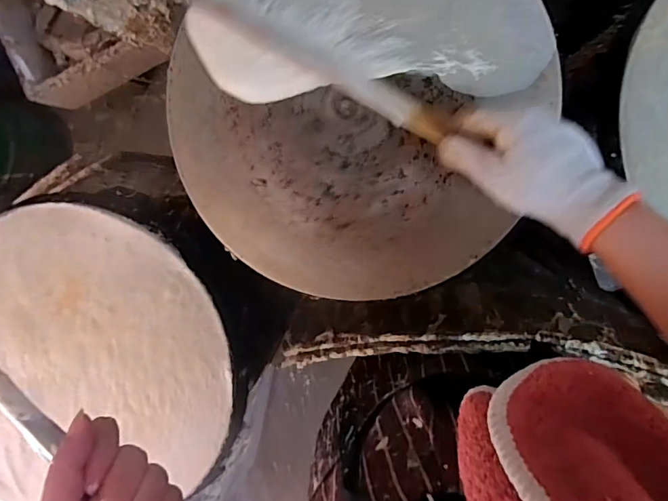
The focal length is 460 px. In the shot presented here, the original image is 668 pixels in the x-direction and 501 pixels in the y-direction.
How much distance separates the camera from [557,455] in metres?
0.23

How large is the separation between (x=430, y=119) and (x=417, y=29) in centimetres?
9.5

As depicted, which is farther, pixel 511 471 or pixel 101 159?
pixel 101 159

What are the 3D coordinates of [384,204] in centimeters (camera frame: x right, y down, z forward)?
(5.0, -4.6, 45.1)

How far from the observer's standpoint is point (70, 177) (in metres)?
0.70

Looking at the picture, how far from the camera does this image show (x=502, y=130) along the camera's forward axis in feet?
1.14

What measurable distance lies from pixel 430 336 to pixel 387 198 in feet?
0.67

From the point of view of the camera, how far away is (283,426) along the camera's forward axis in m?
1.49

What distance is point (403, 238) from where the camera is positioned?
1.497 ft

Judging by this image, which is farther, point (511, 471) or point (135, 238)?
point (135, 238)

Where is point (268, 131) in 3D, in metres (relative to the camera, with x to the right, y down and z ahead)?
(-0.066, -0.121, 0.460)

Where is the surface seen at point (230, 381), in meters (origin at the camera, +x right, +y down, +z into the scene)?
(-0.114, 0.143, 0.528)

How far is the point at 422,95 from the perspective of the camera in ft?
1.39

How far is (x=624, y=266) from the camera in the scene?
0.33 meters

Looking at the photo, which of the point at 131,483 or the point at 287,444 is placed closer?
the point at 131,483

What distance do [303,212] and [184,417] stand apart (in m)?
0.27

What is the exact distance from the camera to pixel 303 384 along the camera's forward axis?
146.8 centimetres

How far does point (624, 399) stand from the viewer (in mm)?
258

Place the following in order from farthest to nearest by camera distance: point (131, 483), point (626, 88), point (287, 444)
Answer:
point (287, 444) > point (626, 88) > point (131, 483)

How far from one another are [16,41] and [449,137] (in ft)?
4.04

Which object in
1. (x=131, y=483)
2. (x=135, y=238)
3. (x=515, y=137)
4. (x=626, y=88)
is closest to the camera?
(x=131, y=483)

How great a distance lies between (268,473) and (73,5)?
1402 mm

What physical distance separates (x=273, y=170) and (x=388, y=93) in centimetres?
13.7
